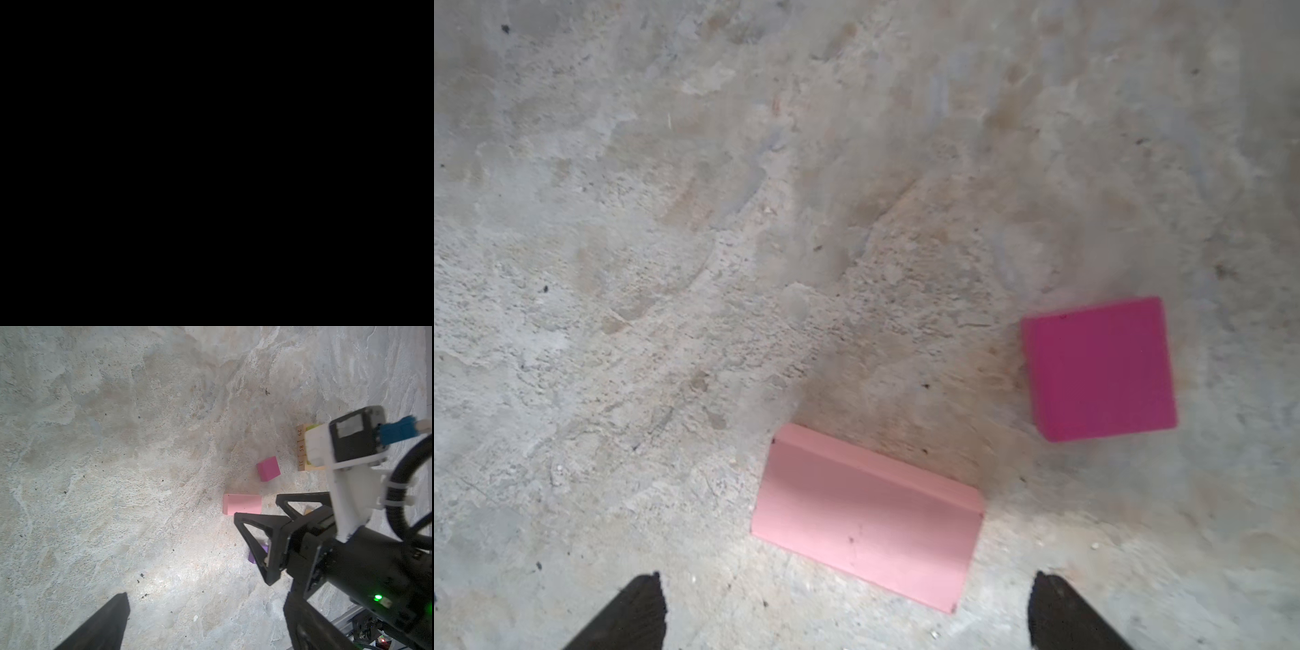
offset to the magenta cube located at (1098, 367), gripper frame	Right 6.3 cm; up 3.2 cm; forward 3.4 cm
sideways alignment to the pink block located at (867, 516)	Right 0.8 cm
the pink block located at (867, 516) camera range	12.5 cm
